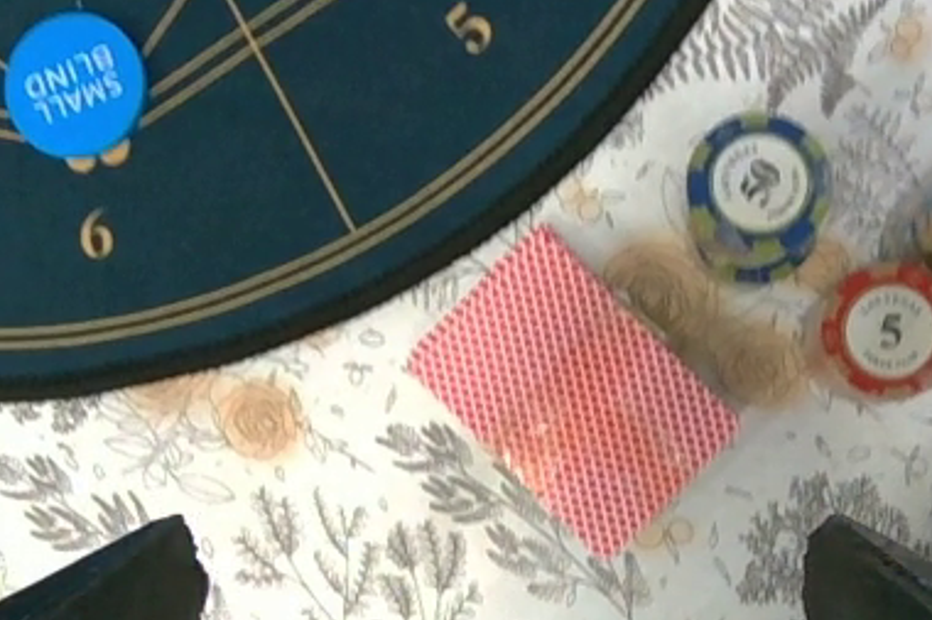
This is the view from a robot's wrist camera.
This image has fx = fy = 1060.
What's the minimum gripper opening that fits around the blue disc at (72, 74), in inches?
roughly 2.0 in
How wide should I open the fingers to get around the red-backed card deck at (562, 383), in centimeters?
roughly 6.2 cm
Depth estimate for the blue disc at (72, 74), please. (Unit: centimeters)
roughly 36.6 cm
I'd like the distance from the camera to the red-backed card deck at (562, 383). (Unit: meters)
roughly 0.341 m
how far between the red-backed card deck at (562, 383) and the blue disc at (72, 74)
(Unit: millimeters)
roughly 202 mm
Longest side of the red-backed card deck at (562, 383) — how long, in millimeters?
roughly 92 mm
